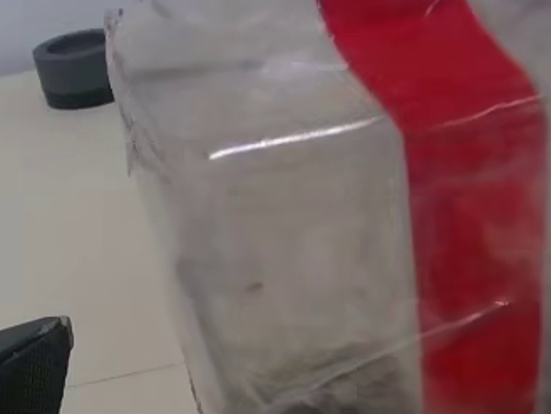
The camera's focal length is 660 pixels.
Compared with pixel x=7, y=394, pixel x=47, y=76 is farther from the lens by 14.5 inches.
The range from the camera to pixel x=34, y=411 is 3.2 inches.
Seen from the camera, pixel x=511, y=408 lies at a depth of 2.8 inches.
